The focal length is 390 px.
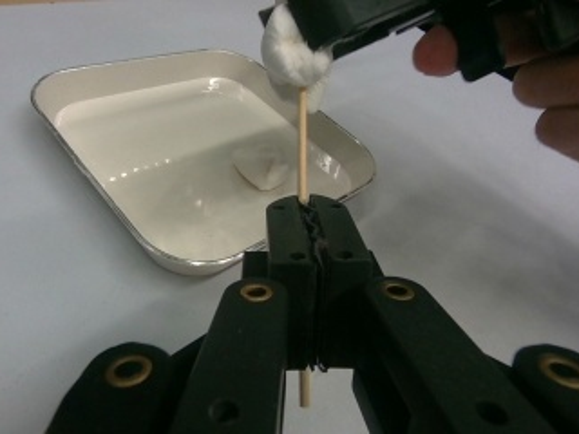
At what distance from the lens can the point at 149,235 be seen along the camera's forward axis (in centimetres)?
17.4

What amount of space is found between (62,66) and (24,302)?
17.0 centimetres

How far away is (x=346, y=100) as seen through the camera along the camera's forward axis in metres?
0.316

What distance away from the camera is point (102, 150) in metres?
0.199

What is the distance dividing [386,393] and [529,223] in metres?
0.255

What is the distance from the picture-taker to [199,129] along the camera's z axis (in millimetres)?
235

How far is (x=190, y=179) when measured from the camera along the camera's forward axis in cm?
20.5

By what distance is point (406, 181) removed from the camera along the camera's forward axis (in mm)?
264

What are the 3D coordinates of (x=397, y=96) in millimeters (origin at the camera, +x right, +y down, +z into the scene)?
(92, -104, 346)

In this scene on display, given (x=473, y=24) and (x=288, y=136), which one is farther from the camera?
(x=288, y=136)

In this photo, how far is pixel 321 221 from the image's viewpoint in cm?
9.3

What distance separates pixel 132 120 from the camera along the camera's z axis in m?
0.223

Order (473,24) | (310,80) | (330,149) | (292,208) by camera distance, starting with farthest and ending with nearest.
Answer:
(330,149) > (473,24) > (310,80) > (292,208)

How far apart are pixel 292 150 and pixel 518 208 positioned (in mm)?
166

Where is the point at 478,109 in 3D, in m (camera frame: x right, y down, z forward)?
(0.177, -0.101, 0.379)

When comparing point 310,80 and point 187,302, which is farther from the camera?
point 187,302

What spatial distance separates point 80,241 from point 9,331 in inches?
1.75

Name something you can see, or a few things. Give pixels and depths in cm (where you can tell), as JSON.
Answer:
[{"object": "shallow white tray", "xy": [161, 178], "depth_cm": 19.9}, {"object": "thin wooden skewer", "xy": [301, 143]}, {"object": "marshmallow", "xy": [295, 55], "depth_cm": 11.1}]
